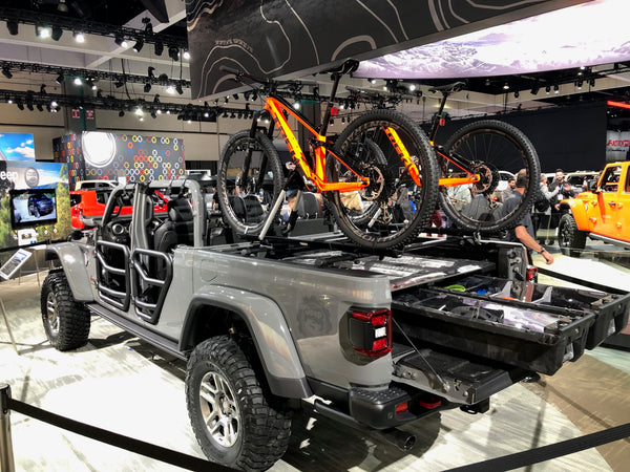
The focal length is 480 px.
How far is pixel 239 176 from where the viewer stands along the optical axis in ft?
14.3

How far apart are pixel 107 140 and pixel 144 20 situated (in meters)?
9.25

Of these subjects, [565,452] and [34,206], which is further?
[34,206]

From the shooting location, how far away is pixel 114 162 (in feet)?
62.7

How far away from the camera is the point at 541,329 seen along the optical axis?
2.14 meters

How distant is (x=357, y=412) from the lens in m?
2.14

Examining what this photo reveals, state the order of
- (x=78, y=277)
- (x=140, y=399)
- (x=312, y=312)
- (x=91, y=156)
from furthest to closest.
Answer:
(x=91, y=156), (x=78, y=277), (x=140, y=399), (x=312, y=312)

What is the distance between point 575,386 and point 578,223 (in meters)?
7.12

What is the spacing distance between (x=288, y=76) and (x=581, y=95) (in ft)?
70.6

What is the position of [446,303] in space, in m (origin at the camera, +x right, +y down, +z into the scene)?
(0.72, 0.37, 2.60)

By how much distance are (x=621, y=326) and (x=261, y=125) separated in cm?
320

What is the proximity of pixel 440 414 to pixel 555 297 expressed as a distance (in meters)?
1.25

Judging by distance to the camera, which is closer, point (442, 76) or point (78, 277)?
point (78, 277)

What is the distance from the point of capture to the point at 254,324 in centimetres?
251

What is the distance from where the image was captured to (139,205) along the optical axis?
3.94 meters

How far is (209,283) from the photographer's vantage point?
296 cm

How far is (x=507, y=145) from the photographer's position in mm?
4039

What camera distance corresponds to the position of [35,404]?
3.74 metres

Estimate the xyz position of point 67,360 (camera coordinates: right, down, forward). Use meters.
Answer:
(-2.43, 1.22, 4.68)

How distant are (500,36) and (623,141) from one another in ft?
52.6

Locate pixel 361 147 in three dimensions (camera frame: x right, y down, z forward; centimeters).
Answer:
(34, -65, 350)

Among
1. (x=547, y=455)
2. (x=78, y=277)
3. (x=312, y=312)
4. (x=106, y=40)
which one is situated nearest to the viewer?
(x=547, y=455)

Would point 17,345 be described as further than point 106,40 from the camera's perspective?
No
